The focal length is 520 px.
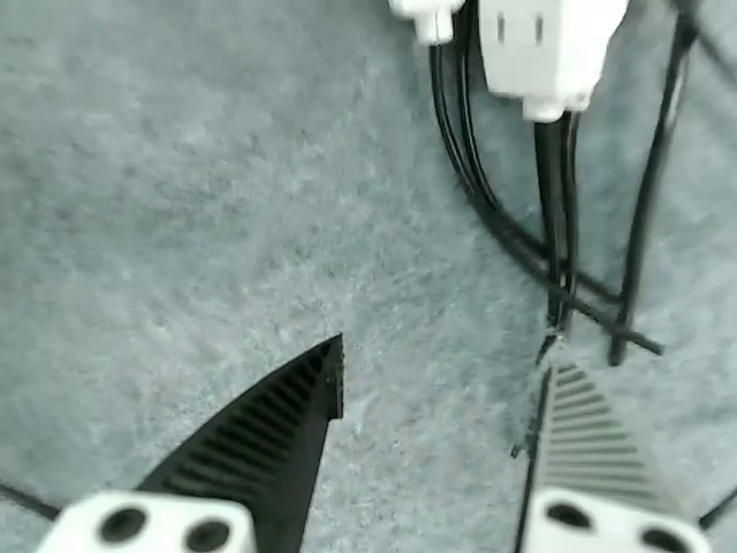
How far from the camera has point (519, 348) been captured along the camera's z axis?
190mm

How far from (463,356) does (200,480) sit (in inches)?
4.95

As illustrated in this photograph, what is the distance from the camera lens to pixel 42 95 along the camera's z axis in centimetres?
16.3

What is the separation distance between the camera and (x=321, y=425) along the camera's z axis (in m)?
0.11

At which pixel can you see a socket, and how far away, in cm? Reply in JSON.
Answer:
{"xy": [541, 46], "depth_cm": 12.6}

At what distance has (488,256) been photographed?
177mm

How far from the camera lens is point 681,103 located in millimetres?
155

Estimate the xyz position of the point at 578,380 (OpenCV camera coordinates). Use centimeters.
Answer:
(4.3, 2.1, 10.6)

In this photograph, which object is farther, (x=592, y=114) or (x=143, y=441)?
(x=143, y=441)

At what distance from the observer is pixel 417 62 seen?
0.15 meters

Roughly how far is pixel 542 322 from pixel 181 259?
0.425 feet

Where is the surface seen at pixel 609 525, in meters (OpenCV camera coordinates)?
(0.033, 0.034, 0.070)

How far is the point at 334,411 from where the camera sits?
0.400ft

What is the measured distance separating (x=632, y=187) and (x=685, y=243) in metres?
0.03

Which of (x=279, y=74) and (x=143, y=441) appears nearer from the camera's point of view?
(x=279, y=74)

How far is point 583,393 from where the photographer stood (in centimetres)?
10.2

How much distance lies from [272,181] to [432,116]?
0.181 feet

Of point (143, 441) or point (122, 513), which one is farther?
point (143, 441)
